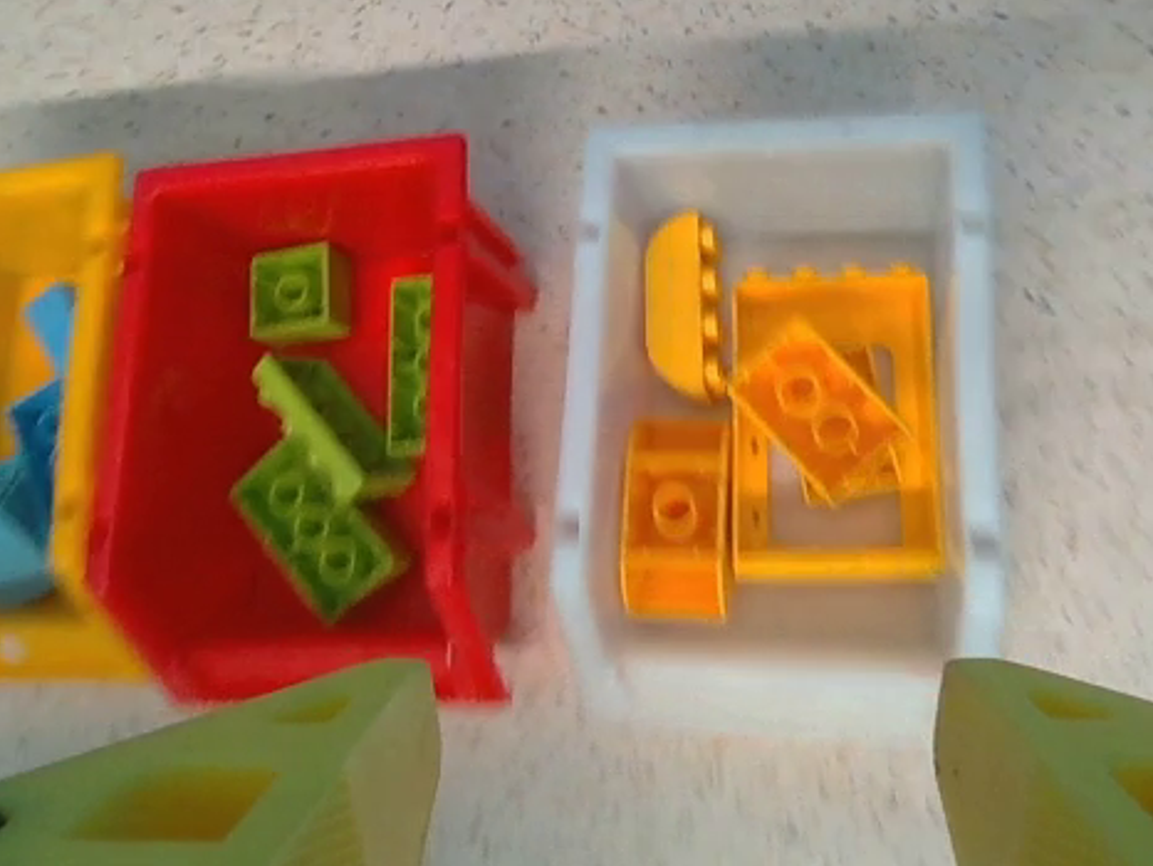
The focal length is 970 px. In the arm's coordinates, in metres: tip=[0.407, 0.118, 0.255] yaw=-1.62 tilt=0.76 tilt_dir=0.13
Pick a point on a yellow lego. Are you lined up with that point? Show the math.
Yellow lego: pixel (676, 471)
Spot straight below the gripper: (799, 656)
Error right in the picture ≈ -0.036 m
Error up in the picture ≈ 0.056 m
Picture right, in the arm's axes = (cos(yaw), sin(yaw)) = (cos(-1.62), sin(-1.62)) = (-0.049, -0.999)
Picture up, in the arm's axes = (-sin(yaw), cos(yaw)) = (0.999, -0.049)
Move = error right * picture right + error up * picture up = -0.036 * (-0.049, -0.999) + 0.056 * (0.999, -0.049) = (0.058, 0.033) m
Target = tip + move = (0.407, 0.118) + (0.058, 0.033) = (0.465, 0.151) m
Distance to move = sqrt(0.058^2 + 0.033^2) = 0.067 m
Lined up (within 0.02 m)? 0.067 >= 0.02, so no
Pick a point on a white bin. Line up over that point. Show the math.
White bin: pixel (812, 659)
Spot straight below the gripper: (799, 656)
Error right in the picture ≈ 0.004 m
Error up in the picture ≈ -0.001 m
Picture right, in the arm's axes = (cos(yaw), sin(yaw)) = (cos(-1.62), sin(-1.62)) = (-0.049, -0.999)
Picture up, in the arm's axes = (-sin(yaw), cos(yaw)) = (0.999, -0.049)
Move = error right * picture right + error up * picture up = 0.004 * (-0.049, -0.999) + (-0.001) * (0.999, -0.049) = (-0.001, -0.004) m
Target = tip + move = (0.407, 0.118) + (-0.001, -0.004) = (0.406, 0.114) m
Distance to move = sqrt((-0.001)^2 + (-0.004)^2) = 0.004 m
Lined up already (within 0.02 m)? 0.004 < 0.02, so yes
